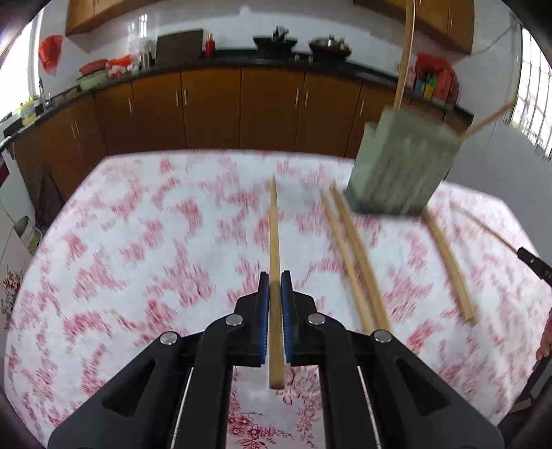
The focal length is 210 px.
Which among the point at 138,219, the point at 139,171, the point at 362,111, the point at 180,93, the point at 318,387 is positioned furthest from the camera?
the point at 362,111

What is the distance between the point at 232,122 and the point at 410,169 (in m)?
1.27

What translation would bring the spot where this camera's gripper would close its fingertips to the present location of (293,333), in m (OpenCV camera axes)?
(0.007, 0.007, -0.056)

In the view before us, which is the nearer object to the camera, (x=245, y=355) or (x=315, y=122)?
(x=245, y=355)

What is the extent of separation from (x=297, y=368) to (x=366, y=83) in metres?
1.48

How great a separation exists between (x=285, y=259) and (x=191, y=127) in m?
1.36

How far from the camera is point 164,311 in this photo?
15.4 cm

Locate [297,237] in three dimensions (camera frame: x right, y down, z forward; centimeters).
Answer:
(2.4, 1.4, 23.0)

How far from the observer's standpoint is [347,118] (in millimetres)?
1238

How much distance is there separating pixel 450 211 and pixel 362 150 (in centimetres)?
25.8

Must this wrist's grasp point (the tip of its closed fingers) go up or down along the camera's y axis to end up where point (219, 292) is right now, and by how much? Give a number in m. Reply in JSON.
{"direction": "down", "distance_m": 0.025}

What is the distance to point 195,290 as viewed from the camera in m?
0.17

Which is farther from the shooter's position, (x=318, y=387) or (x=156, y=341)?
(x=318, y=387)

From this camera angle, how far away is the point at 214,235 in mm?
220

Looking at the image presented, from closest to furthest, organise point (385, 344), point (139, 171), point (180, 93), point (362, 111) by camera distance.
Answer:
point (385, 344)
point (139, 171)
point (180, 93)
point (362, 111)

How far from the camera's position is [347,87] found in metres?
1.08

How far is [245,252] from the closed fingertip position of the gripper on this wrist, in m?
0.08

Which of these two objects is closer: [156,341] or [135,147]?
[156,341]

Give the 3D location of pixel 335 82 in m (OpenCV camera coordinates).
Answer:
(0.372, -0.875, 1.067)

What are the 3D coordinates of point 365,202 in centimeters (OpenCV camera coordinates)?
(11.6, -2.8, 25.7)

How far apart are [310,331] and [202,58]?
1831mm

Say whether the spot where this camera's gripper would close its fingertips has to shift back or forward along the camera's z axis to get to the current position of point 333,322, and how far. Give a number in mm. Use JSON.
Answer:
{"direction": "back", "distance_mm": 54}

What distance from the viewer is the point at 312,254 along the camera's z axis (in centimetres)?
21.6

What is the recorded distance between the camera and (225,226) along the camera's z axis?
9.09 inches

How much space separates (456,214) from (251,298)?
431 mm

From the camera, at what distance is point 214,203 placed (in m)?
0.26

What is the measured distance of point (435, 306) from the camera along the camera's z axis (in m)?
0.17
